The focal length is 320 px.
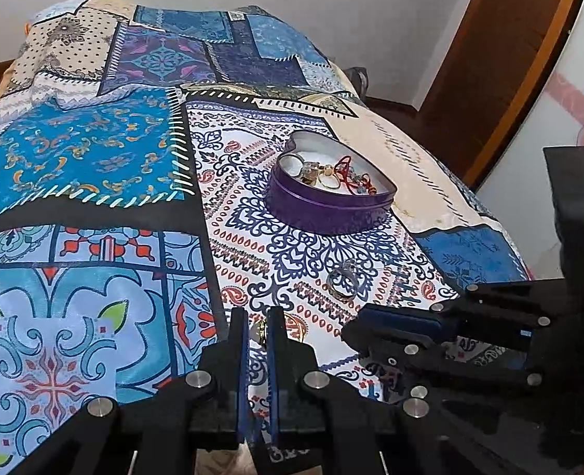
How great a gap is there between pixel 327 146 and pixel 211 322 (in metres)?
0.187

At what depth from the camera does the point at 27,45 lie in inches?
14.89

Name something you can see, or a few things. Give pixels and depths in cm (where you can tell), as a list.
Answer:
- blue patchwork cloth (76,152): 21.4 cm
- wooden door (513,31)
- purple heart-shaped tin (329,208): 21.3 cm

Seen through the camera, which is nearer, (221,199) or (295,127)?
(221,199)

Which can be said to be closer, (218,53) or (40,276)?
(40,276)

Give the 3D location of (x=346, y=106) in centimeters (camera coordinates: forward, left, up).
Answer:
(45.5, -8.6, 19.9)

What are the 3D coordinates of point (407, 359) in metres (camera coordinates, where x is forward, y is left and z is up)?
(0.133, -0.054, -0.056)

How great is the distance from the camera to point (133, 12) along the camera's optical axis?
0.565 metres

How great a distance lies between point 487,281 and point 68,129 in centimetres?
38.7

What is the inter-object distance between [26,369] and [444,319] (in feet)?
0.714

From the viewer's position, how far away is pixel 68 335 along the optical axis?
0.127 m

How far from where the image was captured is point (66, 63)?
38.2cm

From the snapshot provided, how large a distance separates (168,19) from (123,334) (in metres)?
0.812

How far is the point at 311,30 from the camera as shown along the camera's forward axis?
147.0cm

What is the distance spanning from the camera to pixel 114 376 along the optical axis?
0.415 ft

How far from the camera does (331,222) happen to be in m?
0.223

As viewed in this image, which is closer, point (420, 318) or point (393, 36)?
point (420, 318)

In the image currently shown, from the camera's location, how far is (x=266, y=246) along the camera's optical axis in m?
0.205
